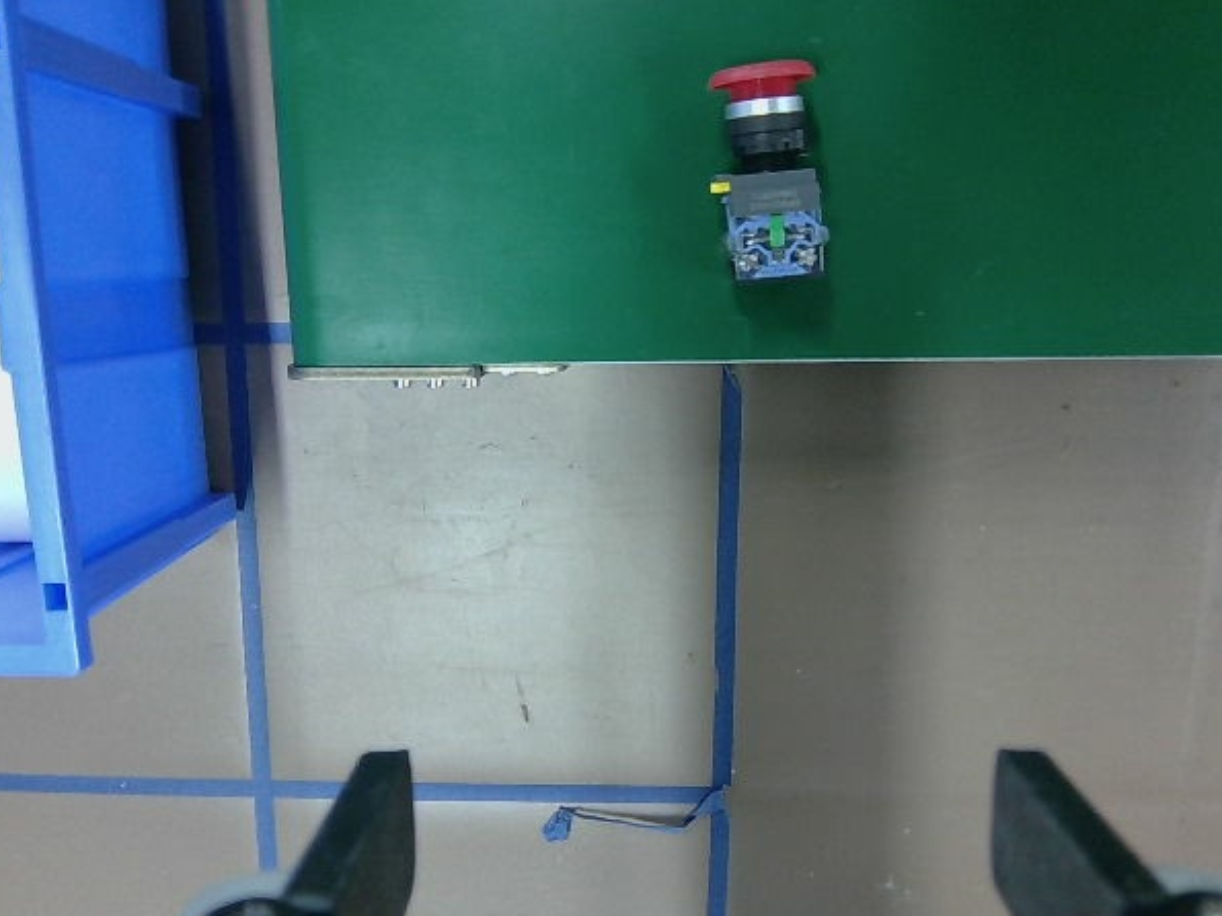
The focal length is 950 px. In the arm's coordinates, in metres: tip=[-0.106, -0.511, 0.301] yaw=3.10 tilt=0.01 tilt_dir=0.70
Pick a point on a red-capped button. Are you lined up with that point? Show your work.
Red-capped button: at (771, 79)
Spot straight below the gripper: (674, 467)
Offset right in the picture: about 0.038 m
Offset up in the picture: about 0.164 m
Picture right, in the arm's axes = (cos(yaw), sin(yaw)) = (cos(3.10), sin(3.10)) = (-0.999, 0.042)
Picture up, in the arm's axes = (-sin(yaw), cos(yaw)) = (-0.042, -0.999)
Move = offset right * picture right + offset up * picture up = 0.038 * (-0.999, 0.042) + 0.164 * (-0.042, -0.999) = (-0.045, -0.162) m
New position = tip + move = (-0.106, -0.511) + (-0.045, -0.162) = (-0.151, -0.673) m
Length of the move = sqrt((-0.045)^2 + (-0.162)^2) = 0.168 m
Lined up (within 0.02 m)? 0.168 >= 0.02, so no
